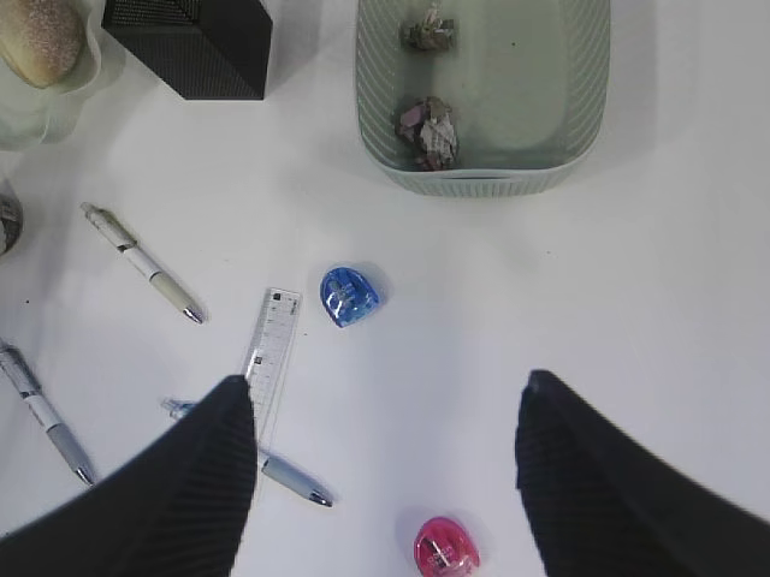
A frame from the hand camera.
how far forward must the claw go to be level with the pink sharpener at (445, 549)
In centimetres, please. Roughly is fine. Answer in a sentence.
Moving straight along its axis, the tool tip reaches the level of the pink sharpener at (445, 549) after 17 cm.
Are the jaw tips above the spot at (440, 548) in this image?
Yes.
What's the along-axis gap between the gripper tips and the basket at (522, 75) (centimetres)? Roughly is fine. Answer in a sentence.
Projected onto the approach axis, the distance from the fingertips to the basket at (522, 75) comes to 36 cm.
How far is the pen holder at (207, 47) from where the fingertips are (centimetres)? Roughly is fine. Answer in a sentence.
From the fingertips, the distance to the pen holder at (207, 47) comes to 36 cm.
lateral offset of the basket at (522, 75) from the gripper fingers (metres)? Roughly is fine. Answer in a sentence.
Measured left/right from the fingertips, the basket at (522, 75) sits 0.11 m right.
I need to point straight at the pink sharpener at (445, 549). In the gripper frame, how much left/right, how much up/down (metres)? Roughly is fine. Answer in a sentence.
To center the pink sharpener at (445, 549) on the tool axis, the gripper moves 0.04 m right and 0.25 m down.
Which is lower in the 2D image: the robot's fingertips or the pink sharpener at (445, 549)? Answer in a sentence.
The pink sharpener at (445, 549) is lower in the 2D image.
